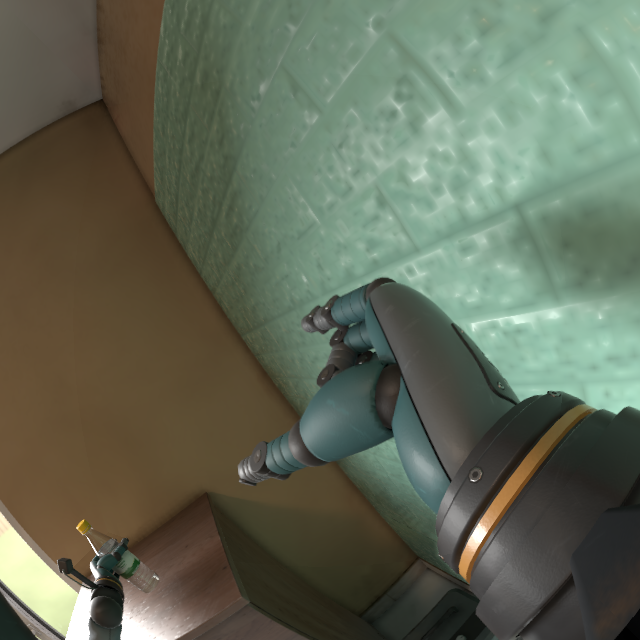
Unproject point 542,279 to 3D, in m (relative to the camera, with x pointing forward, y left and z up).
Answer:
(0.190, -0.164, 0.030)

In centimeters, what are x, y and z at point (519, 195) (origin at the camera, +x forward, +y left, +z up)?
(17.0, -13.4, 8.4)

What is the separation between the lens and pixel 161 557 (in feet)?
1.91

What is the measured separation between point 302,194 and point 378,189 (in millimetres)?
115

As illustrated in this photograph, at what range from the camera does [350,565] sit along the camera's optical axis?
101.9cm

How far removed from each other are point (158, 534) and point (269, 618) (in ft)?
1.70

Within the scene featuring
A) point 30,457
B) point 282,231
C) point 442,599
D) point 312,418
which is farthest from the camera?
point 442,599

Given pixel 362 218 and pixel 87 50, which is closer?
pixel 362 218

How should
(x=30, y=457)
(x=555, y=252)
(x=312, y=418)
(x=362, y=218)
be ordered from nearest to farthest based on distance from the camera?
(x=312, y=418), (x=555, y=252), (x=362, y=218), (x=30, y=457)

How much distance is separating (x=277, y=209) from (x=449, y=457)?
0.39 m

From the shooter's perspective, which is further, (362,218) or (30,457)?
(30,457)

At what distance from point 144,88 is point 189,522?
1.12 metres

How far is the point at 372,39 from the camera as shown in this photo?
0.547 feet

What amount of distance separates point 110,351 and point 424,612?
166.2 cm

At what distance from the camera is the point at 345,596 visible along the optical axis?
38.71 inches

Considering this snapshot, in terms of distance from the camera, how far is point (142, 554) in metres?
0.63

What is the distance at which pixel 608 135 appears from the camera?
10.0cm

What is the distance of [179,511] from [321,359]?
73.5cm

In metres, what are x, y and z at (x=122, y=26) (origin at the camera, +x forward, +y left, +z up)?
(0.403, 0.473, 0.702)

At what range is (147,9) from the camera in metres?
0.31

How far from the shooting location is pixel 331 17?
0.17 metres

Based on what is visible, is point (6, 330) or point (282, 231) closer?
point (282, 231)

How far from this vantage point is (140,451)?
2.595ft
